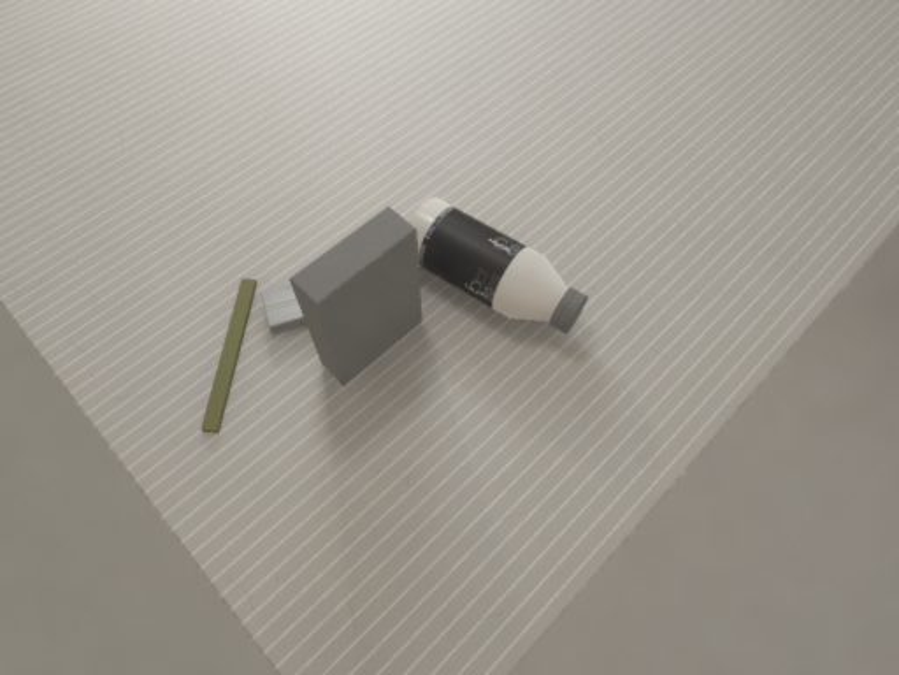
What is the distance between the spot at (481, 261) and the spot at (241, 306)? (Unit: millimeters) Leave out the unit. 179
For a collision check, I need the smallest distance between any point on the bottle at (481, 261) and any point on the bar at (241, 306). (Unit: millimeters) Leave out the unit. 112
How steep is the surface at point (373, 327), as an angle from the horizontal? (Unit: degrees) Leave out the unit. 90
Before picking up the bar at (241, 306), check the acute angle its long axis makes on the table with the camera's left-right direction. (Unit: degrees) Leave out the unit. 86
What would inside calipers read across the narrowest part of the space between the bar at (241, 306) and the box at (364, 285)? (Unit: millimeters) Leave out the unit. 60
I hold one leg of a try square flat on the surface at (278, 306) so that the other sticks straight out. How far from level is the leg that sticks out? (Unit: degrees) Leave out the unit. 90
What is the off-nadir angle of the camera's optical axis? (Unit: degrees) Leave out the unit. 29
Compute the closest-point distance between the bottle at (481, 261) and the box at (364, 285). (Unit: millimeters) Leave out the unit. 24
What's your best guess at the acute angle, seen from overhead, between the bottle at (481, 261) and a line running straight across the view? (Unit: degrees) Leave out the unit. 35
